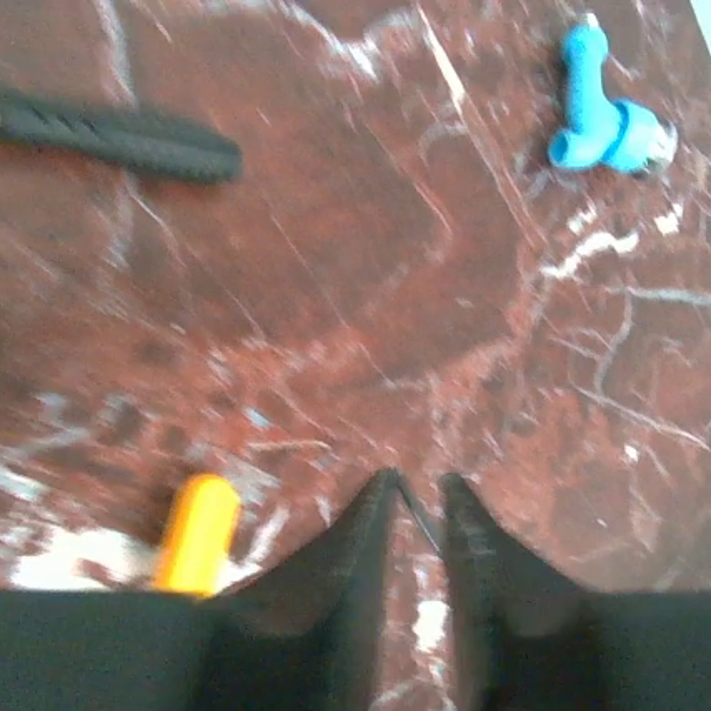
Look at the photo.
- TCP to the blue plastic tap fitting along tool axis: 0.280 m.
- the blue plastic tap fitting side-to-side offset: 0.125 m to the right.
